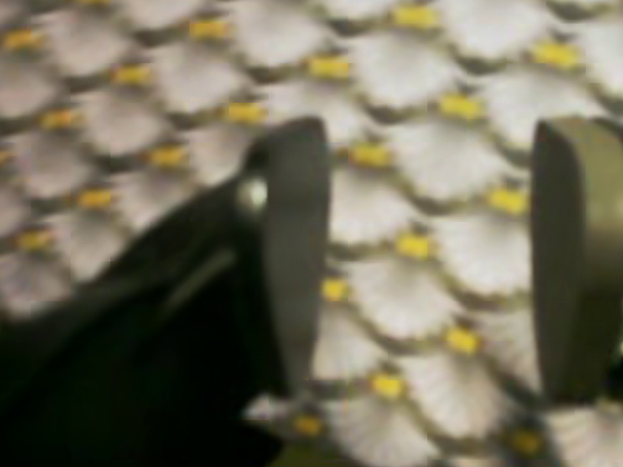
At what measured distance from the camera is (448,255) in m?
0.175

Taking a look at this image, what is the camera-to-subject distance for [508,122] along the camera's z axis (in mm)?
167

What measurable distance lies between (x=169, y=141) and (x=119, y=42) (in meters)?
0.034

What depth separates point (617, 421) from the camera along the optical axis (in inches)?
6.32

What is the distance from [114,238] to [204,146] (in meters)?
0.040

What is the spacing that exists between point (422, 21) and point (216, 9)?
0.061 metres

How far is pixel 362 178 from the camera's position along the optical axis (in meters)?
0.183

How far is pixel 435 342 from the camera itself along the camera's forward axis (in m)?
0.178

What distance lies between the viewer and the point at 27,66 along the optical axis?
223mm

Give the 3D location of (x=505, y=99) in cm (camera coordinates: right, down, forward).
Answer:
(5.0, -3.4, 16.7)

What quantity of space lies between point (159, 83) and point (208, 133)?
0.022 meters

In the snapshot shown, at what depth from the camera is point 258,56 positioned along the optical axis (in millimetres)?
193

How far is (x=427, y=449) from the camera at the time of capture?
180 millimetres

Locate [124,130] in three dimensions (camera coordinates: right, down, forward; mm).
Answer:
(-53, -31, 211)

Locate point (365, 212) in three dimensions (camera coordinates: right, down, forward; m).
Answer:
(0.015, -0.006, 0.183)

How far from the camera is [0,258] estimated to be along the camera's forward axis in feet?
0.762

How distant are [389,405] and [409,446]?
0.012 m

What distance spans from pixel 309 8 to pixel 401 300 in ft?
0.275
